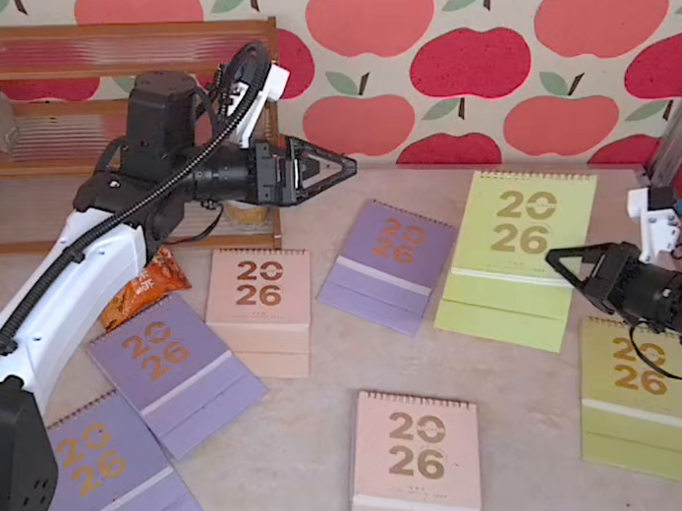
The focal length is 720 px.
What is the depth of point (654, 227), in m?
0.769
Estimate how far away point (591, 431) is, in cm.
92.8
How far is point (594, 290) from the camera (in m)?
0.745
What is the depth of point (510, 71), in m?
1.136
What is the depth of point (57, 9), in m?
1.036
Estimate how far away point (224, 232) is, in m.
1.149
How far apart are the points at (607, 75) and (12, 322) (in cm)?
99.6
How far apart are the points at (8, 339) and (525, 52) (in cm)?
89.4
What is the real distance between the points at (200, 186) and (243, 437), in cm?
39.1
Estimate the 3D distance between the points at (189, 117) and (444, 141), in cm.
68.7
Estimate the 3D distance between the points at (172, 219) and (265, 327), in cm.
40.5
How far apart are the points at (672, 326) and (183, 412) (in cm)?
58.0
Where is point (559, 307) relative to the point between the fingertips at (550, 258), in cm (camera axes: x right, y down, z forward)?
0.0, 5.3, -2.7
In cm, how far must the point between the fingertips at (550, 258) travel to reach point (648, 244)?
11.0
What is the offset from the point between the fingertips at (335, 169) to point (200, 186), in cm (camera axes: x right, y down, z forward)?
-13.5, 2.2, -6.6
